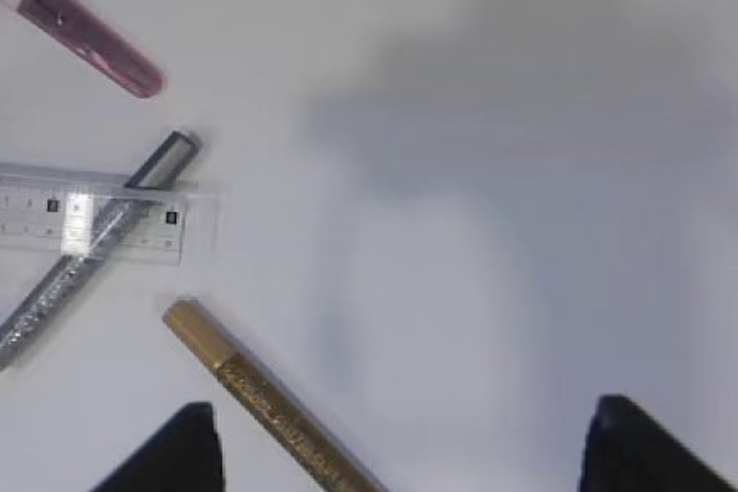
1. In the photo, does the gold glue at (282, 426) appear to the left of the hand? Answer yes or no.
yes
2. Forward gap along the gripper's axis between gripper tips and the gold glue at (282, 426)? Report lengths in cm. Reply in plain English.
The axial distance from the jaws to the gold glue at (282, 426) is 17.3 centimeters.
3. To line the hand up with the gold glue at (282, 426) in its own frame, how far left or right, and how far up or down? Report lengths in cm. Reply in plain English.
To line the gripper up with the gold glue at (282, 426) in its own frame, it should move 4.3 centimeters left and 12.8 centimeters down.
